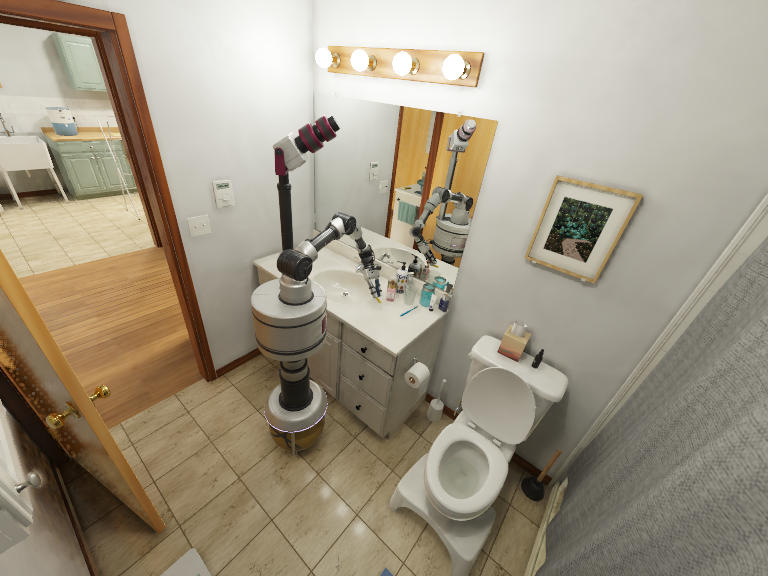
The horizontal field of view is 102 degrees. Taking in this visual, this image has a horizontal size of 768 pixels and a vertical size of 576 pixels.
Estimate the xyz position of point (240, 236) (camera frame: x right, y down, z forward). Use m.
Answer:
(-0.944, -0.339, 2.064)

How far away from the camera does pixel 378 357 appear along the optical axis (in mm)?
1707

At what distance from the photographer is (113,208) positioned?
483.3 cm

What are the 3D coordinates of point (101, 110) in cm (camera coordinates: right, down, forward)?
(-458.0, -287.8, 508.8)

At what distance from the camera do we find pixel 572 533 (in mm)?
1283

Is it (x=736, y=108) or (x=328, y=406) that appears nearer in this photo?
(x=736, y=108)

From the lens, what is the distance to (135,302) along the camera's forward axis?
3.028m

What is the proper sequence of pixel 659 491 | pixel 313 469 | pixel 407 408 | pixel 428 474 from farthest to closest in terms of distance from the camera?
pixel 407 408 > pixel 313 469 > pixel 428 474 > pixel 659 491

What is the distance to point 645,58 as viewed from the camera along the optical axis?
1069mm

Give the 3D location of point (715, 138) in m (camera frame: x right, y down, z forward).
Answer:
(1.092, -0.493, 1.034)

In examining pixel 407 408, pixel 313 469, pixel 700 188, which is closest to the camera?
pixel 700 188

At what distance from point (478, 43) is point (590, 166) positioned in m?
0.717

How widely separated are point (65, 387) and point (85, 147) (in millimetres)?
5634

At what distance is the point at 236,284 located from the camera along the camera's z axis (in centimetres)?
219.0

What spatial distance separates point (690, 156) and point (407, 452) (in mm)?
2029

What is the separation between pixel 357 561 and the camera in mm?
1557

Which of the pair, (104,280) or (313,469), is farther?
(104,280)

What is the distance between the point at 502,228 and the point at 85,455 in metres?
2.297

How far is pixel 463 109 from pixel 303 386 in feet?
5.364

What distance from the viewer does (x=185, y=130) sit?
158.8cm

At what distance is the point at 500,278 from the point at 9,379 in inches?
95.24

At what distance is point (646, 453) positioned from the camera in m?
1.009

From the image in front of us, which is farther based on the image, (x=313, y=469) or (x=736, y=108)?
(x=313, y=469)
